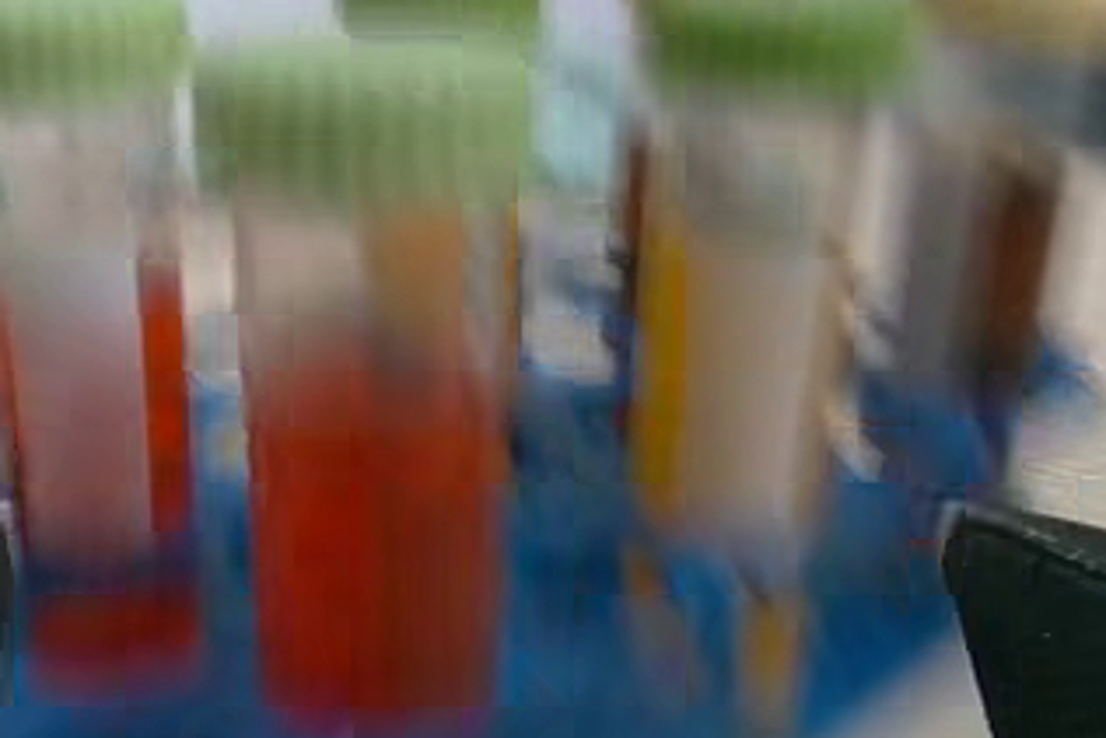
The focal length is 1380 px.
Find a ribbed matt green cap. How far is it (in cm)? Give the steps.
Location: (782, 40)
Edges: (650, 27), (916, 48)
Size in pixels = √((916 − 650)² + (48 − 27)²) = 267 px
True size ≈ 3.5 cm
Depth = focal length × true size ÷ size in pixels = 1380 × 3.5 ÷ 267 = 18.1 cm
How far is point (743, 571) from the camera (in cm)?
21.0
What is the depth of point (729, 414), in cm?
19.9
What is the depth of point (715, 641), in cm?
21.7
